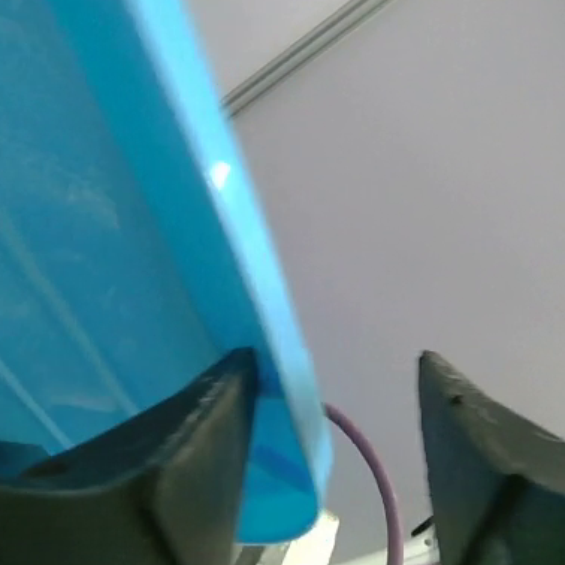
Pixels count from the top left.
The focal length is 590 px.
Which way, and how far, should the hand shift sideways to be centered on the blue lid at (x=76, y=254)? Report lengths in m.
0.065 m left.
Forward gap along the gripper's axis between gripper tips and the blue lid at (x=76, y=254)? Report lengths in m.
0.018 m.
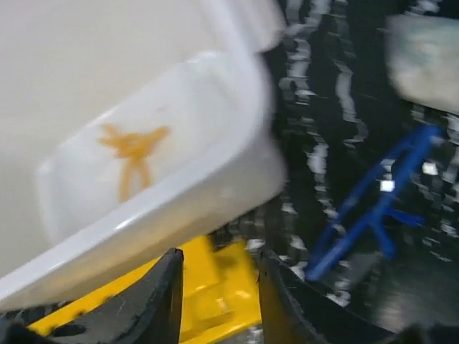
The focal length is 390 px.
Which way, and how far, should the hand shift sideways to be centered on the white tub at (x=53, y=52)? Report lengths in m.
0.158 m left.
Forward gap along the gripper's axis between gripper tips and the white tub at (x=53, y=52)? Report lengths in m.
0.264 m.
